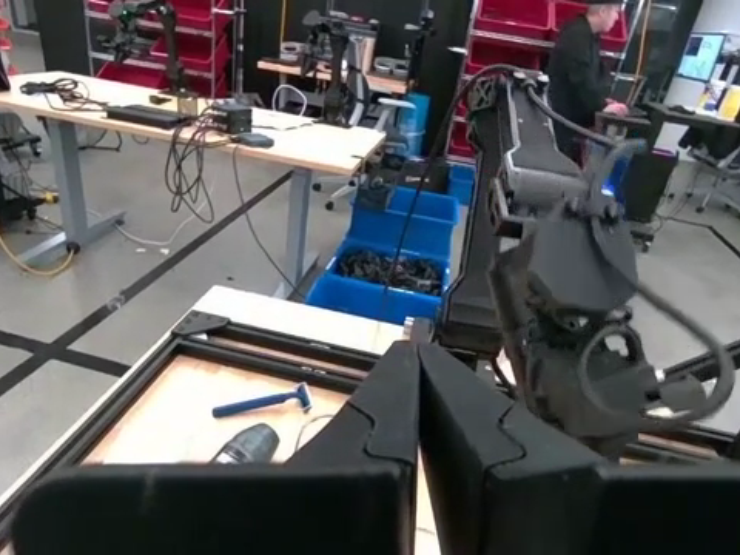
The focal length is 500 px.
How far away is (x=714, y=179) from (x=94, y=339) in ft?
17.055

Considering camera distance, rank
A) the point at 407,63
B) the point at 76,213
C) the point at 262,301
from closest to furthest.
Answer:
1. the point at 262,301
2. the point at 76,213
3. the point at 407,63

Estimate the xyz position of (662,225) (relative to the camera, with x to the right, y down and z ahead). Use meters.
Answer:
(2.470, -0.437, 4.185)

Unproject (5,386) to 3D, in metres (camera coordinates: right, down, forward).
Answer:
(-1.240, 0.370, 1.680)

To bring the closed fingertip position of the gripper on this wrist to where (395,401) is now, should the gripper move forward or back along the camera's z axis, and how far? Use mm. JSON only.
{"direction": "back", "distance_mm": 33}

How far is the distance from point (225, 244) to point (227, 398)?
91.74 inches

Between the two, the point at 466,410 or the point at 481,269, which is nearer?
the point at 466,410

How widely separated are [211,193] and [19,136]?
1128 millimetres

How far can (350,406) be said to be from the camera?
2.95 inches

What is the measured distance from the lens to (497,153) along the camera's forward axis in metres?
0.557

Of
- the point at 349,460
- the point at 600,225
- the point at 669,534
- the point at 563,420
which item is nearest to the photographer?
the point at 669,534

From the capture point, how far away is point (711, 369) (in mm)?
538

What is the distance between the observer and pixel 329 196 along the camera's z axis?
144.71 inches

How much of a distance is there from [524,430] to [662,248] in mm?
4274

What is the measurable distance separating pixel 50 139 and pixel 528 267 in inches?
104.96

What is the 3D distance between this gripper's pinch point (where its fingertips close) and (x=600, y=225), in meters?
0.234

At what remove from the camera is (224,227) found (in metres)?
3.029

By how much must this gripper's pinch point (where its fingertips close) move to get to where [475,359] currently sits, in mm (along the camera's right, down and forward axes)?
(119, 81, 500)

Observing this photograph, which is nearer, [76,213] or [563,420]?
[563,420]

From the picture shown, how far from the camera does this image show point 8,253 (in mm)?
2392

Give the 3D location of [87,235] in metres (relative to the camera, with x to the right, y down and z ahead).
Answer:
(-1.494, -0.224, 2.627)

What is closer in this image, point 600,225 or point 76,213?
point 600,225

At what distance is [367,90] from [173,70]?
124.8cm

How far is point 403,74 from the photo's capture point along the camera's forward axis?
142.69 inches

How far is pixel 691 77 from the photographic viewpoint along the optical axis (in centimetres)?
346.3

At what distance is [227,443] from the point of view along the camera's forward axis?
507 millimetres

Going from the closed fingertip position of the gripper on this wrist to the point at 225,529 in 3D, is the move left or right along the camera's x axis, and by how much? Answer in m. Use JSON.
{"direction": "left", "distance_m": 0.021}
